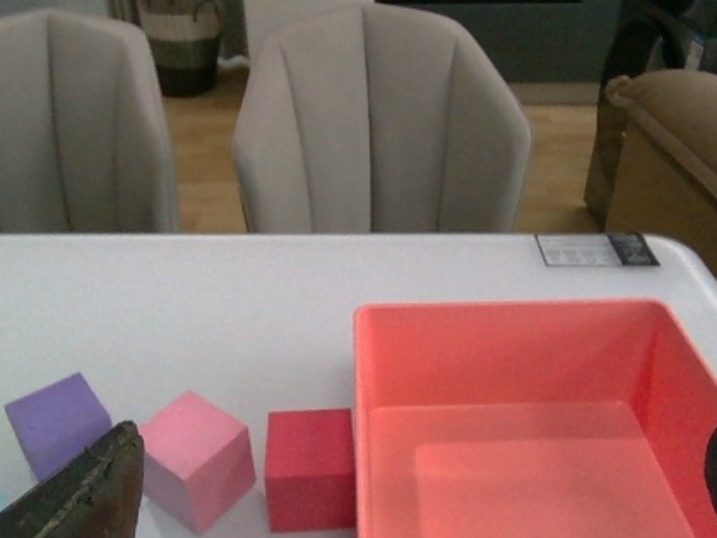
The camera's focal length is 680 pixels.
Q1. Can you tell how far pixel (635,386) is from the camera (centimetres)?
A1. 56.9 cm.

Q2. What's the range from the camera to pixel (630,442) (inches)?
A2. 21.6 in.

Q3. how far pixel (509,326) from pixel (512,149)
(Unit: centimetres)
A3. 60.7 cm.

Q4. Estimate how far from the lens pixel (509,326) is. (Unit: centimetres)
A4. 54.1 cm.

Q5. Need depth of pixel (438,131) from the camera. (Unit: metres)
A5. 1.134 m.

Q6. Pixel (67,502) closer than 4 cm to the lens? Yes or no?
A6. No.

